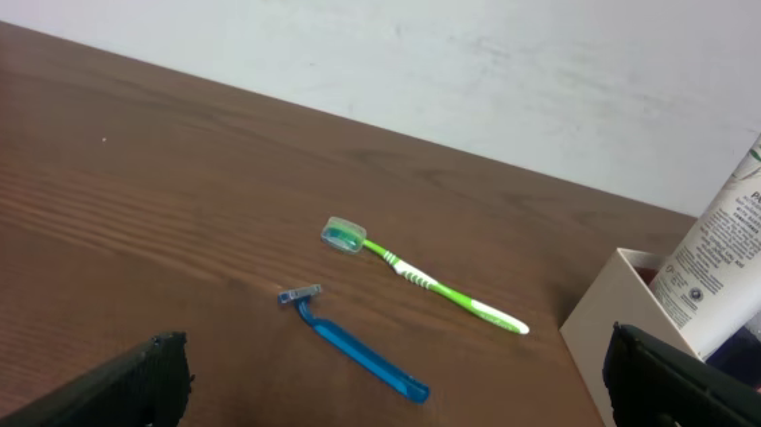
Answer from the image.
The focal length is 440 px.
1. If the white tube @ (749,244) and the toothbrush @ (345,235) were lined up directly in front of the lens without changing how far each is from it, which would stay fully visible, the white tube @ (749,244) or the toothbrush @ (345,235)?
The white tube
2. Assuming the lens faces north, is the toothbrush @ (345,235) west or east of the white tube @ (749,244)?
West
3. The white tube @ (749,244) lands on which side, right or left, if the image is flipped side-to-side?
Left
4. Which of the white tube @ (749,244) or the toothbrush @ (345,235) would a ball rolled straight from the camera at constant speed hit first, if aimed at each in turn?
The white tube
